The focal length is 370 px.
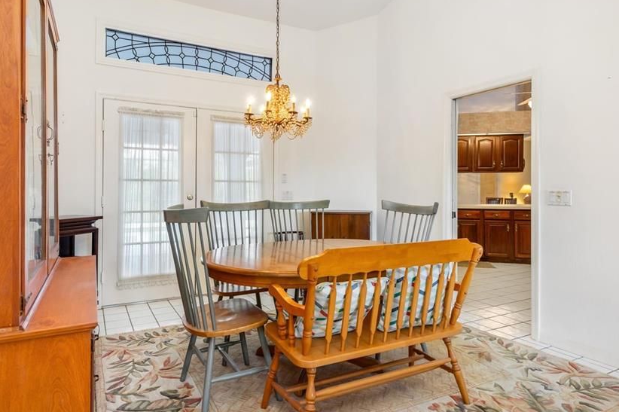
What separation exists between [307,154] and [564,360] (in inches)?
135

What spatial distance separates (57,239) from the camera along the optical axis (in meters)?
2.19

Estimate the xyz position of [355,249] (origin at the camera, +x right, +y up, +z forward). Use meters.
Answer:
(0.18, -0.18, 1.56)

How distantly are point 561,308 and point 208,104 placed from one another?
391 centimetres

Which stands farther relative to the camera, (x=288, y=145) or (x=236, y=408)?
(x=288, y=145)

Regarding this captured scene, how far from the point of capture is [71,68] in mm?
3564

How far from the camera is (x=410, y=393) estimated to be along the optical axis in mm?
2267

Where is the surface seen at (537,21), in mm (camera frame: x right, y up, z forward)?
(1811, 1479, 3033)

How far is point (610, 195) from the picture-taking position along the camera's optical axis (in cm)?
269

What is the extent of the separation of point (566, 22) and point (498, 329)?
8.26 ft

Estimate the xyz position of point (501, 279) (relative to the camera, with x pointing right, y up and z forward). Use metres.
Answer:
(2.63, -1.00, 5.38)

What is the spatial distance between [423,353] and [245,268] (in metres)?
1.27

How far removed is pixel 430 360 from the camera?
239 cm

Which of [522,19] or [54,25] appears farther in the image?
[522,19]

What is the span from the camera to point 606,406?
7.20 ft

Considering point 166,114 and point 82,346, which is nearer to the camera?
point 82,346

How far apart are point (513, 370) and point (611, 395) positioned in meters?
0.49

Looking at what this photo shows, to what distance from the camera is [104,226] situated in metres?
3.79

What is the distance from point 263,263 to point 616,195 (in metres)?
2.42

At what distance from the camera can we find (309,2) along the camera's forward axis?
4.44 metres

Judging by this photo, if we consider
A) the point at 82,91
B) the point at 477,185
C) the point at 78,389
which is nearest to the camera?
the point at 78,389

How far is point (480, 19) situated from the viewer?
350cm

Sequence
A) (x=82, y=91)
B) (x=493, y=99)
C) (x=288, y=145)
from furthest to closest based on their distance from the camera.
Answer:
(x=493, y=99), (x=288, y=145), (x=82, y=91)
